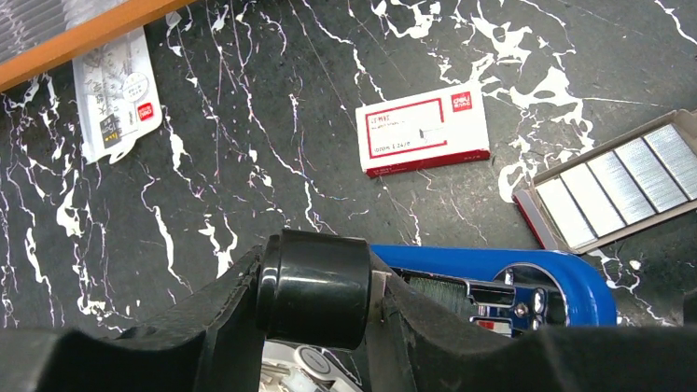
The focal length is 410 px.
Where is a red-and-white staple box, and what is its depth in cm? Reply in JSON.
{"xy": [423, 128], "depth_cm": 21.7}
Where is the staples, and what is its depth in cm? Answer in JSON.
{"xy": [628, 175], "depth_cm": 18.7}
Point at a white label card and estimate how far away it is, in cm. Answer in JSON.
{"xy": [115, 95], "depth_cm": 32.9}
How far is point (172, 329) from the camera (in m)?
0.077
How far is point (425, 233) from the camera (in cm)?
22.7
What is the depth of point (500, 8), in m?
0.224
